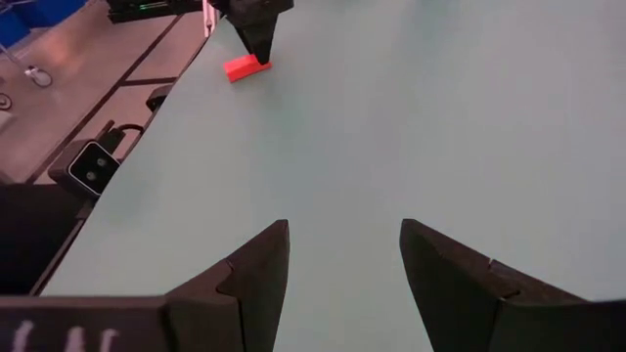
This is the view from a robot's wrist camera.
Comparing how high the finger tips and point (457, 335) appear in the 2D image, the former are higher.
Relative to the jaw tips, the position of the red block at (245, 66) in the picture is higher.
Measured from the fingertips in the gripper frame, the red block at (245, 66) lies 3.9 inches left, 1.9 inches up and 12.9 inches forward.
